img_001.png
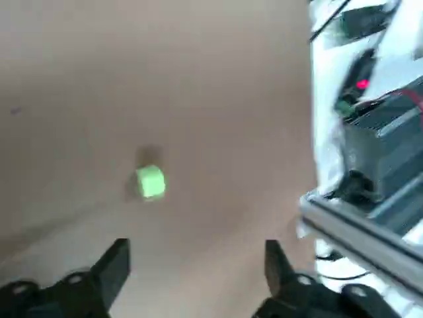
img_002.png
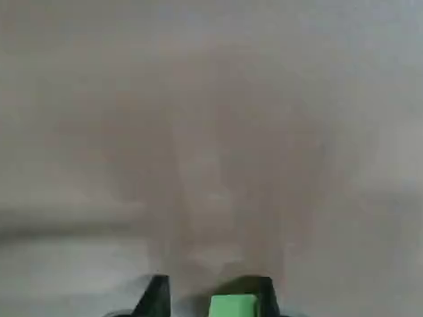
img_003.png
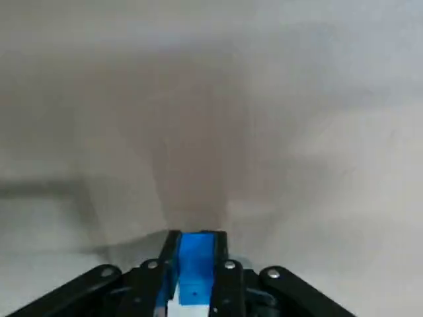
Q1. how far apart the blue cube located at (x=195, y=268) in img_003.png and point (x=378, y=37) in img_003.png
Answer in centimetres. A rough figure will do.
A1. 15 cm

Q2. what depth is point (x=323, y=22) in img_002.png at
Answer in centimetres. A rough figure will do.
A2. About 13 cm.

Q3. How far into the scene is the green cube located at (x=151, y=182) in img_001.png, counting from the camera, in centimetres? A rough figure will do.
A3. Somewhere near 24 cm.

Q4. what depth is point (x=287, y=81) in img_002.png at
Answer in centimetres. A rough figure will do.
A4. The camera is 13 cm from point (x=287, y=81) in img_002.png.

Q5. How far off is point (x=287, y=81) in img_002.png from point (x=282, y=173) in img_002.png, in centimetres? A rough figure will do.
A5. roughly 4 cm

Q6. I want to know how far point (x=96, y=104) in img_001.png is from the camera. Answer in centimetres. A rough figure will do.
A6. It's roughly 23 cm from the lens.

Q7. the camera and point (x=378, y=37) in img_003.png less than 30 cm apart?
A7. yep

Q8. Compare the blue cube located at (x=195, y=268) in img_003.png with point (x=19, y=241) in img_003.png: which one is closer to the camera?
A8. The blue cube located at (x=195, y=268) in img_003.png is in front.

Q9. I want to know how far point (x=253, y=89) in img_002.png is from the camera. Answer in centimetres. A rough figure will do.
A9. Looks like 13 cm.

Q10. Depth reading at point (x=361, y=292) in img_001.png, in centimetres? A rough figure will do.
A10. 9 cm from the camera.

